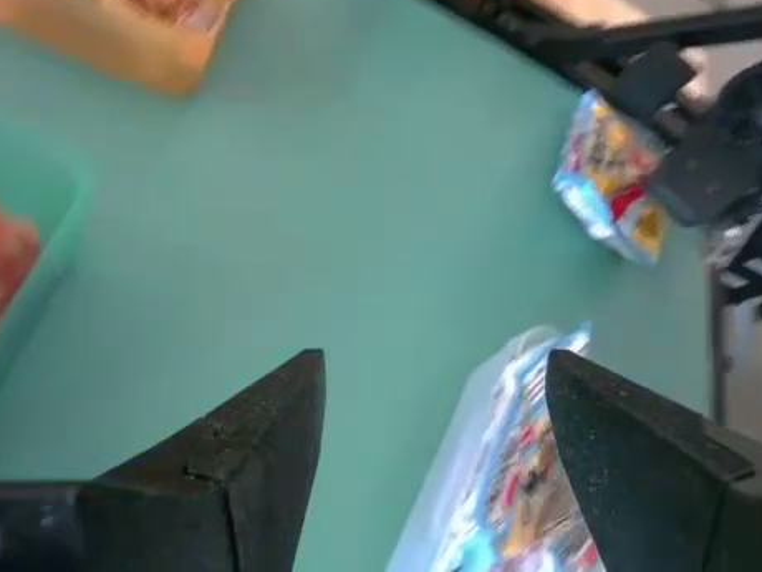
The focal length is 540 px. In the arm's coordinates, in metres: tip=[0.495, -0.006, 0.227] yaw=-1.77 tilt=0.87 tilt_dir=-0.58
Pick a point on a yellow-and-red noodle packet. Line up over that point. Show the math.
Yellow-and-red noodle packet: at (608, 184)
Where the gripper would land: (245, 472)
Offset right in the picture: about 0.272 m
Offset up in the picture: about 0.241 m
Picture right, in the arm's axes = (cos(yaw), sin(yaw)) = (cos(-1.77), sin(-1.77)) = (-0.198, -0.980)
Picture up, in the arm's axes = (-sin(yaw), cos(yaw)) = (0.980, -0.198)
Move = offset right * picture right + offset up * picture up = 0.272 * (-0.198, -0.980) + 0.241 * (0.980, -0.198) = (0.182, -0.314) m
New position = tip + move = (0.495, -0.006) + (0.182, -0.314) = (0.677, -0.320) m
Distance to move = sqrt(0.182^2 + (-0.314)^2) = 0.363 m
Already lined up (within 0.02 m)? 0.363 >= 0.02, so no
